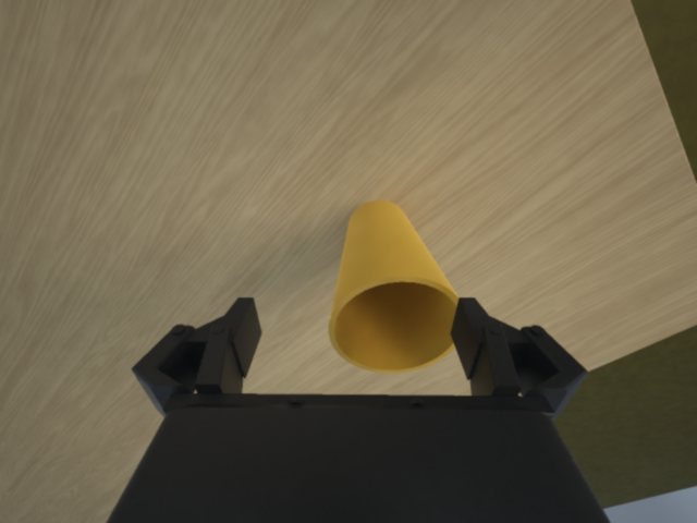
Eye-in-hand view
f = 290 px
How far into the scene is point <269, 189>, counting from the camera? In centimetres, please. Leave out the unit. 22.5
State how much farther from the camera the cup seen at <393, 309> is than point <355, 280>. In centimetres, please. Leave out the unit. 6.0
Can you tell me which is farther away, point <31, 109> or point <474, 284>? point <474, 284>
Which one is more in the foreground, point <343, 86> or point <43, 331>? point <343, 86>
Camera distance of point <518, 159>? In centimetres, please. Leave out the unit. 21.3
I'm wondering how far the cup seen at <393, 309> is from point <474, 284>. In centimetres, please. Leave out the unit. 11.8
